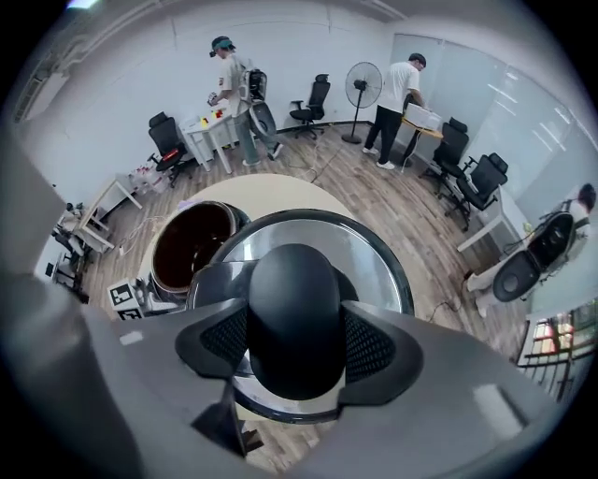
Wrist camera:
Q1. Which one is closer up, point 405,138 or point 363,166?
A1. Point 363,166.

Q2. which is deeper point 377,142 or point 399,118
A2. Point 377,142.

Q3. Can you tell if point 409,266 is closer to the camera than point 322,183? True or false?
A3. True.

